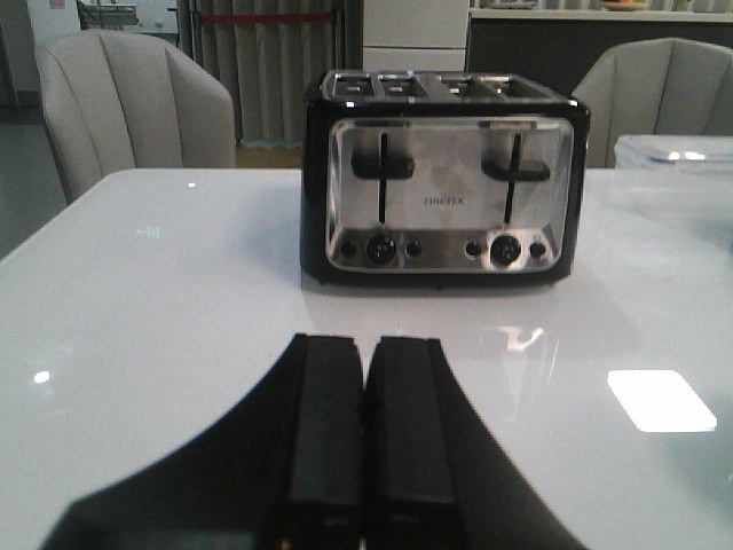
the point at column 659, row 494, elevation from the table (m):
0.00
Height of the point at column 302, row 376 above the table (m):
0.19
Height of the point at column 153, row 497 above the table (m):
0.20
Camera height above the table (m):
0.25
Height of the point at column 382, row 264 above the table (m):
0.03
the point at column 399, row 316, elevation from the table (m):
0.00
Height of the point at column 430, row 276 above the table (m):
0.02
